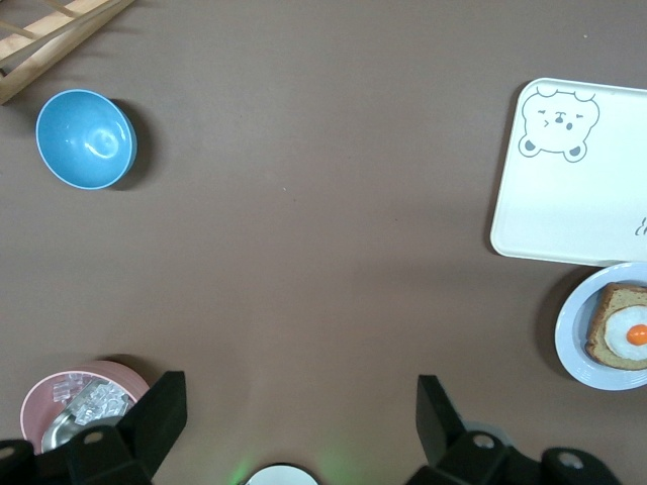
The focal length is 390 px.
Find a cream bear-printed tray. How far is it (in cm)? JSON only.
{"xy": [571, 204], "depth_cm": 60.6}
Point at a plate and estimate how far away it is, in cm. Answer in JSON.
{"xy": [576, 313], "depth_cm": 62.0}
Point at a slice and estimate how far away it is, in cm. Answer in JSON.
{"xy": [619, 297], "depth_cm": 59.5}
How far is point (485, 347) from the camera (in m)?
0.660
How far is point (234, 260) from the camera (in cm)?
63.3
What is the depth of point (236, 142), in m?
0.594
